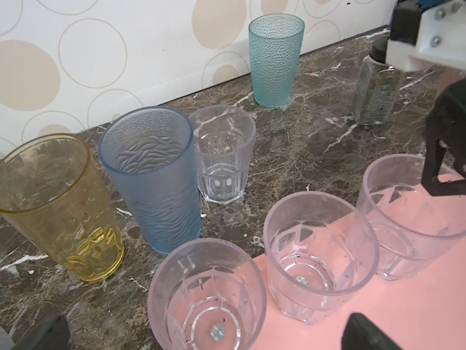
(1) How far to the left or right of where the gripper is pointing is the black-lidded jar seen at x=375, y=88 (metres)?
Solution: Right 0.234 metres.
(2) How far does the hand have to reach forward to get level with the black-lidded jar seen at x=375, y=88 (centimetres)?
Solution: 32.9 centimetres.
